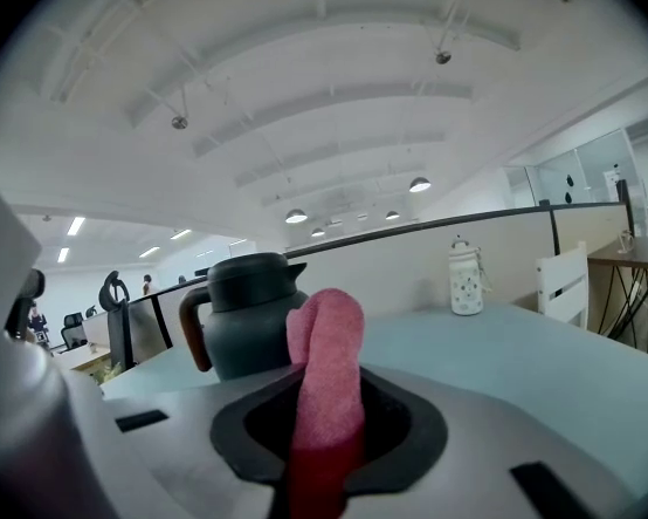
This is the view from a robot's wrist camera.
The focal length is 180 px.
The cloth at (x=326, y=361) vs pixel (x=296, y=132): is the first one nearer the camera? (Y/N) Y.
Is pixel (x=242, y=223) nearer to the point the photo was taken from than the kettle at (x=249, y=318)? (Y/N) N.
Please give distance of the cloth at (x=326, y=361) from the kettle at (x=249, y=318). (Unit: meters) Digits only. 0.10
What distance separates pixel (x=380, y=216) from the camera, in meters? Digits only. 6.35
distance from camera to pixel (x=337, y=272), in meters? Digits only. 0.51
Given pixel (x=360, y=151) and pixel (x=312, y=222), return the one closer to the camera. pixel (x=360, y=151)
